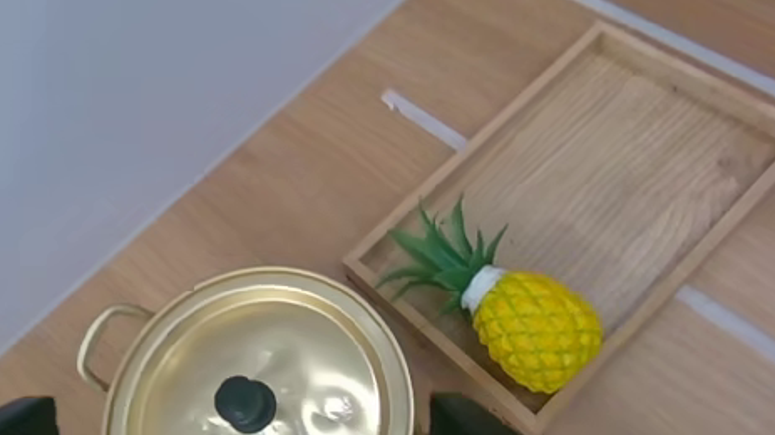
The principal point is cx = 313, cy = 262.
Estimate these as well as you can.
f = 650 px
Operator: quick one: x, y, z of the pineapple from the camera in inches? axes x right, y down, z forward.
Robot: (4.6, 1.3, 13.4)
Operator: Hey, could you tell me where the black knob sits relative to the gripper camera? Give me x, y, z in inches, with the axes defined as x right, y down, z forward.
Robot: (-1.3, 2.6, 12.6)
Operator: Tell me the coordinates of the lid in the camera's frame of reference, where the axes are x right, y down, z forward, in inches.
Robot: (-1.1, 3.3, 13.1)
